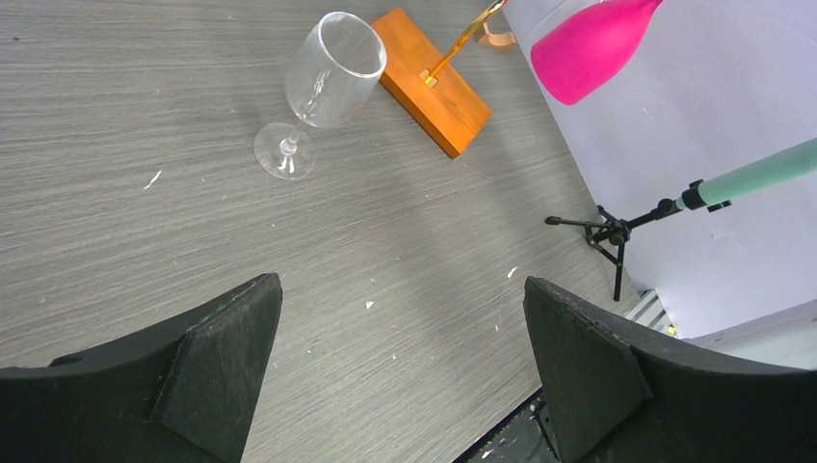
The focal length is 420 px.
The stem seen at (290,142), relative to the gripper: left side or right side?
Left.
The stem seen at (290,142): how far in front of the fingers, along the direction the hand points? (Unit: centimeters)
About 29.5 cm.
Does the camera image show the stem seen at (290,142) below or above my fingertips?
Above.
